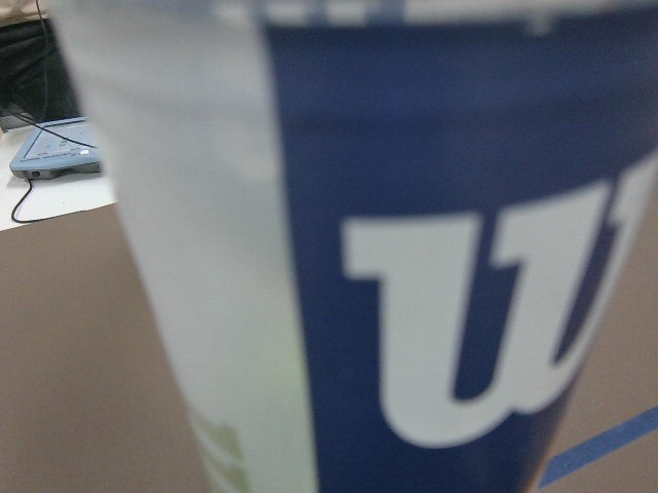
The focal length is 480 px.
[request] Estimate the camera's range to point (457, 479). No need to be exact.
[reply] approx. 14 cm
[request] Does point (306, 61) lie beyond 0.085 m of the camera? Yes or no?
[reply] yes
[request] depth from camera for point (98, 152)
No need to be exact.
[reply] approx. 81 cm
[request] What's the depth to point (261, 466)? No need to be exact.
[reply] approx. 15 cm
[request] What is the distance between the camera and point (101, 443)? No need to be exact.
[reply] approx. 26 cm
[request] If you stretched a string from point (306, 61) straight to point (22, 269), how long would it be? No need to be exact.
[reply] approx. 40 cm
